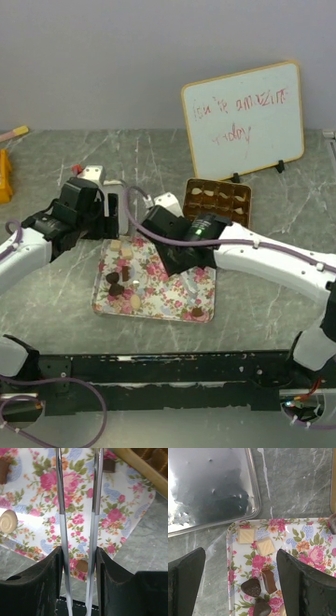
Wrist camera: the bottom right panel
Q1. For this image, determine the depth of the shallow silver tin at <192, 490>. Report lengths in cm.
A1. 23.7

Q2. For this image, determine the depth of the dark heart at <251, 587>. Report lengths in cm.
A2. 24.8

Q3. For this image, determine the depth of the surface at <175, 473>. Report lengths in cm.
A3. 23.1

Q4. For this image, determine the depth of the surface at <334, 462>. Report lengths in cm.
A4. 27.7

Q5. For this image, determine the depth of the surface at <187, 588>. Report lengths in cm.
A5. 10.4

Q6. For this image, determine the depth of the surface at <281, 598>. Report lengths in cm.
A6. 27.7

